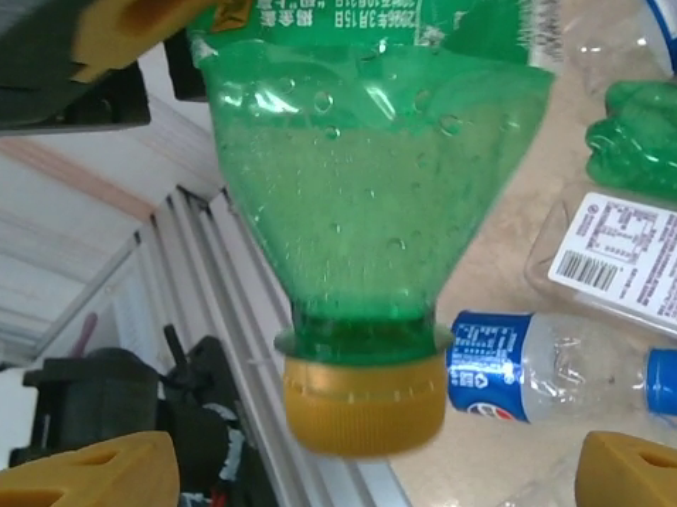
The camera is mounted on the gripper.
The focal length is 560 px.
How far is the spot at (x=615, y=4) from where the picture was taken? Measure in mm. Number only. 370
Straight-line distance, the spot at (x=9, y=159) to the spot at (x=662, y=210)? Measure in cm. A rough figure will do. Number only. 57
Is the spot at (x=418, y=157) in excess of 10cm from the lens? No
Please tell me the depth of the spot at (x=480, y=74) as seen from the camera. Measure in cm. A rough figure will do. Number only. 7
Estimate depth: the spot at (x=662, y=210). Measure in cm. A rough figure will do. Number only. 26
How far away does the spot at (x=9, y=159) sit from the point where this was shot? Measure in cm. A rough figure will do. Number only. 56
